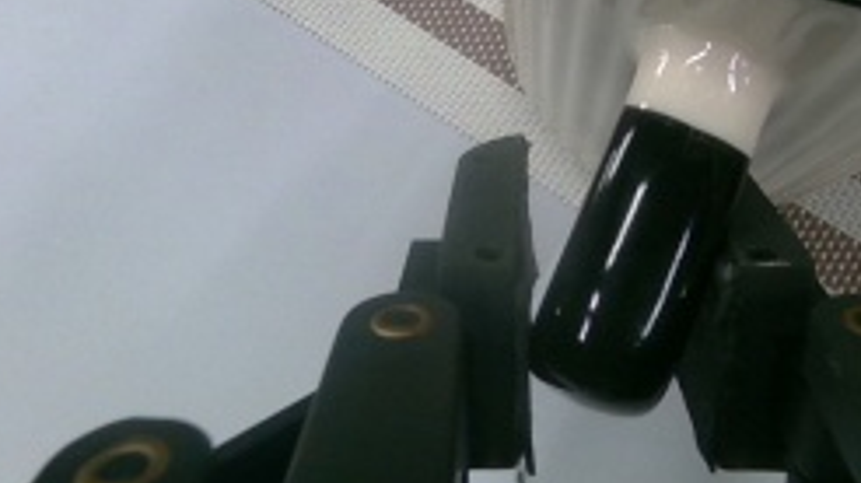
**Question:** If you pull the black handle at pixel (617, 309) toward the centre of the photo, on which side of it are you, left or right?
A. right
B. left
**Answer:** B

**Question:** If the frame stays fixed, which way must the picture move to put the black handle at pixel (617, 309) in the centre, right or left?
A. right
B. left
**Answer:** B

